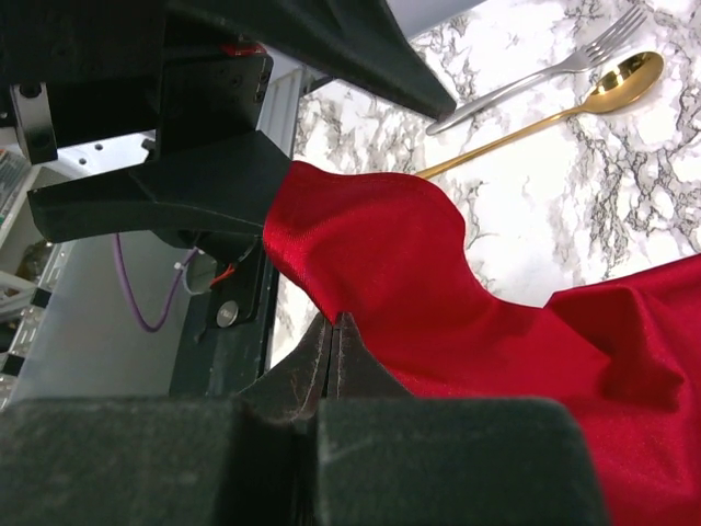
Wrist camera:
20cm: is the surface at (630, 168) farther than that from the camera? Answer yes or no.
Yes.
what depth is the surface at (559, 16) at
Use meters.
0.408m.
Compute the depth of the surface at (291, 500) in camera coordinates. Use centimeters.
6.1cm.
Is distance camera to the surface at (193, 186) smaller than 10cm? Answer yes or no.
No.
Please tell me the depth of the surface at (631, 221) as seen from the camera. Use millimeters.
292mm.
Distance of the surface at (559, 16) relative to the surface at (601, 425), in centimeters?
37.3cm.
